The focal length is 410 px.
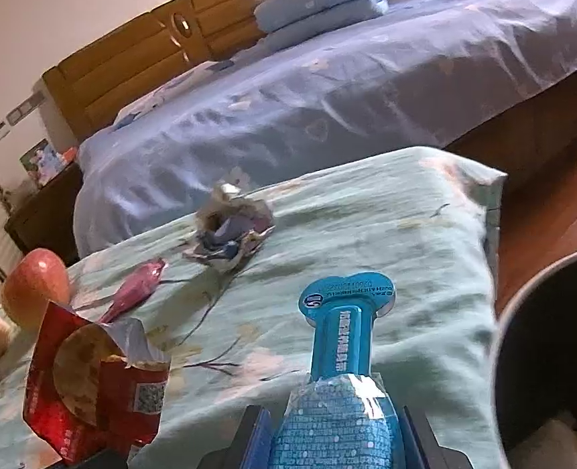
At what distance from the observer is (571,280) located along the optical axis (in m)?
0.197

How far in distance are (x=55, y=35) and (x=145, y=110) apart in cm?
92.1

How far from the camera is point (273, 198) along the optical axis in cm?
37.3

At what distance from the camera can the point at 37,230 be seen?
1.924m

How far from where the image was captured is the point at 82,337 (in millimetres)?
161

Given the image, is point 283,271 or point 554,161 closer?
point 283,271

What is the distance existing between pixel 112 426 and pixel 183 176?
43.9cm

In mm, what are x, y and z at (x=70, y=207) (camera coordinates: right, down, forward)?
(-1156, -187, 1981)

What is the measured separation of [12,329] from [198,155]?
0.354 m

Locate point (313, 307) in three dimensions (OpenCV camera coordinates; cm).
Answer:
(0.9, 2.6, 14.8)

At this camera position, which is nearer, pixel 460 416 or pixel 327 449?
pixel 327 449

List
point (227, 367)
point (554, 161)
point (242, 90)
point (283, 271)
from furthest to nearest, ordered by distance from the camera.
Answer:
point (554, 161)
point (242, 90)
point (283, 271)
point (227, 367)

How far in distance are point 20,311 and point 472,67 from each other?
827 mm

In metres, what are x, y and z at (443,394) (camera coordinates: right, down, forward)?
(0.060, 0.061, 0.143)

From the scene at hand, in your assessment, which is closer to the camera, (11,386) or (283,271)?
(283,271)

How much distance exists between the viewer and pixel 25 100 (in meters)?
1.998

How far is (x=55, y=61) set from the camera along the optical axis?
6.654 feet

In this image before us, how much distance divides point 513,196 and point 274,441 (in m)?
1.078

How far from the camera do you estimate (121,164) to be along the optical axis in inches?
23.72

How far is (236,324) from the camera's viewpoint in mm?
252

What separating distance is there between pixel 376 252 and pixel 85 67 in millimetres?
2437

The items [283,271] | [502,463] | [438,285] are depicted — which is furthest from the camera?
[283,271]

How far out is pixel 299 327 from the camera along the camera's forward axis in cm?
22.6
